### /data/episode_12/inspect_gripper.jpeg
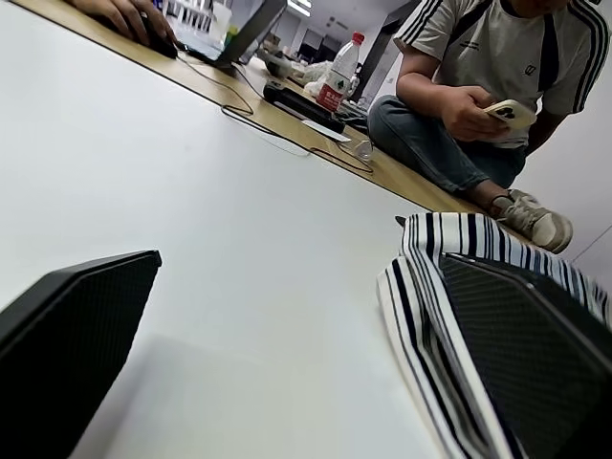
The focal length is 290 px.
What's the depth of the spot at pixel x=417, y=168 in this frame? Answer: Its depth is about 84.9cm.
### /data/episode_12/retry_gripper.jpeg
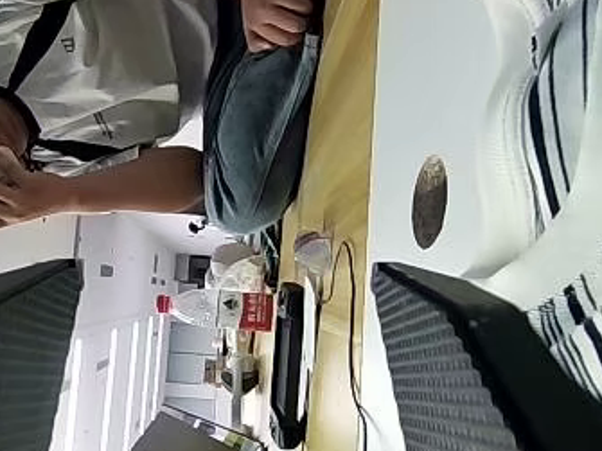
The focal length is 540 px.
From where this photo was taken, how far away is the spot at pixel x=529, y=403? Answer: 6.3cm, roughly.
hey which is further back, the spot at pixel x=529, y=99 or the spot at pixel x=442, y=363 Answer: The more distant is the spot at pixel x=529, y=99.
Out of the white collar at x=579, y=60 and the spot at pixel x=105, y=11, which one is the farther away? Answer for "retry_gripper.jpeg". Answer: I'd go with the spot at pixel x=105, y=11.
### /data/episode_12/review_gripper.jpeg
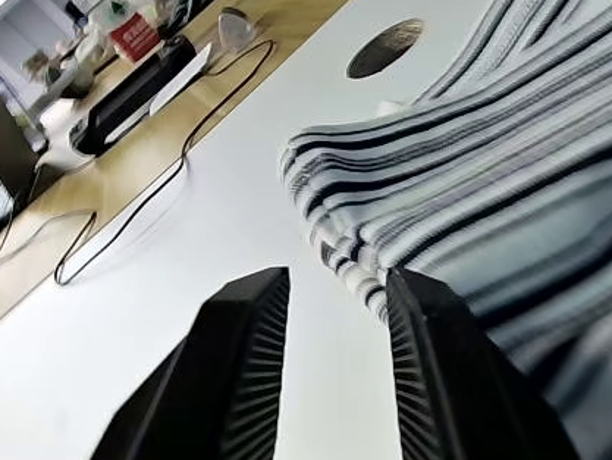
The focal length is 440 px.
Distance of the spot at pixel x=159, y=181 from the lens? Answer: Roughly 41.4cm from the viewpoint.
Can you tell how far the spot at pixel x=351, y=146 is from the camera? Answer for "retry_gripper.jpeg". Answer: 52.3cm.
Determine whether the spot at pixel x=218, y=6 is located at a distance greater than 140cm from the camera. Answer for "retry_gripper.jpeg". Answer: Nope.
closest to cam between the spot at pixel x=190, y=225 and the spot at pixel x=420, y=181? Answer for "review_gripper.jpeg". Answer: The spot at pixel x=420, y=181 sits closer.
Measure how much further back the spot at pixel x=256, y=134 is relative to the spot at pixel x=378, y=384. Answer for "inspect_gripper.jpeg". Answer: I'd say 23.2cm.
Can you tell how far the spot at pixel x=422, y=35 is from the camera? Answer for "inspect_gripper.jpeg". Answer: It's 85.8cm away.
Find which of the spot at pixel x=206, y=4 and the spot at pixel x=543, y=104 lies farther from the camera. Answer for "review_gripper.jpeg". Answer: The more distant is the spot at pixel x=206, y=4.
